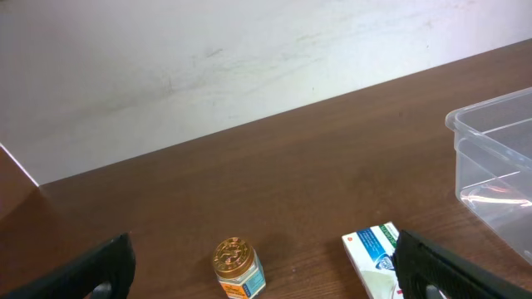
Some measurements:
Using clock directions with 12 straight ahead, is the container @ (490, 124) nearer 3 o'clock or 9 o'clock for someone in front of the camera facing it?
Answer: 9 o'clock
Which side of the image is free of the box @ (370, 244), right or left?
Answer: left
To get the container @ (490, 124) centred in the shot as soon as possible, should the camera turn left or right?
Answer: right
